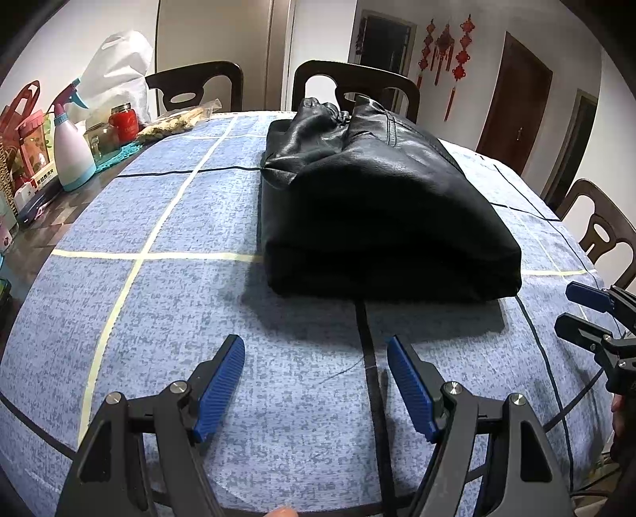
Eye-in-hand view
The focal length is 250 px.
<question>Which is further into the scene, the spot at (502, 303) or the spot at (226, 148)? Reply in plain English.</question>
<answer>Of the pair the spot at (502, 303) and the spot at (226, 148), the one farther out is the spot at (226, 148).</answer>
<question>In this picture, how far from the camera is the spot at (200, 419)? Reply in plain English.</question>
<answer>The camera sees the spot at (200, 419) at a depth of 6.2 cm.</answer>
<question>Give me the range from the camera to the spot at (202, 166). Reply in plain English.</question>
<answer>In this image, the depth of the spot at (202, 166) is roughly 27.1 cm.</answer>
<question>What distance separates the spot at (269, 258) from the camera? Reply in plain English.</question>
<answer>The spot at (269, 258) lies at roughly 13.8 cm from the camera.</answer>
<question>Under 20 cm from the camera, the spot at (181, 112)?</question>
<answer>No.</answer>
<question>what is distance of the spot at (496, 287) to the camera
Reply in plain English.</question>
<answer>The camera's distance to the spot at (496, 287) comes out to 14.1 cm.</answer>
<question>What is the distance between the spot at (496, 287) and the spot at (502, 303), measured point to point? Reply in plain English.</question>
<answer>Going straight from the spot at (496, 287) to the spot at (502, 303) covers 3.8 cm.</answer>
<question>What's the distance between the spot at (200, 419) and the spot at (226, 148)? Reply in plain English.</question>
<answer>Measured in 3D, the distance from the spot at (200, 419) to the spot at (226, 148) is 36.5 cm.</answer>
